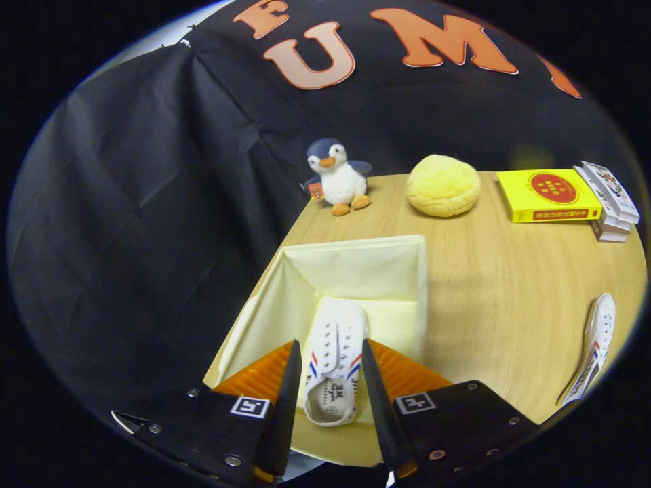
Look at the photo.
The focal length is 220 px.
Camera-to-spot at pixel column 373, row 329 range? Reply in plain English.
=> It's roughly 31.3 centimetres from the lens.
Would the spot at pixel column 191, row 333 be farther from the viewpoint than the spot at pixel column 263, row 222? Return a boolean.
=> False
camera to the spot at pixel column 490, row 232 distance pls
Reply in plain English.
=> Its depth is about 36.4 centimetres.
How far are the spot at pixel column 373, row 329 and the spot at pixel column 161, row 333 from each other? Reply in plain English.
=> Straight line: 75.5 centimetres.
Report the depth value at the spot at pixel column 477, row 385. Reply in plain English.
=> Roughly 6.0 centimetres.
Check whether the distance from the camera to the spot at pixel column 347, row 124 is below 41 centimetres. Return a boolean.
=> False
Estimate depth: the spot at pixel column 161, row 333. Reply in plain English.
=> Looks like 58.0 centimetres.
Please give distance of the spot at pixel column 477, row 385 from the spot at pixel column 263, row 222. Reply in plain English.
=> Straight line: 100.9 centimetres.
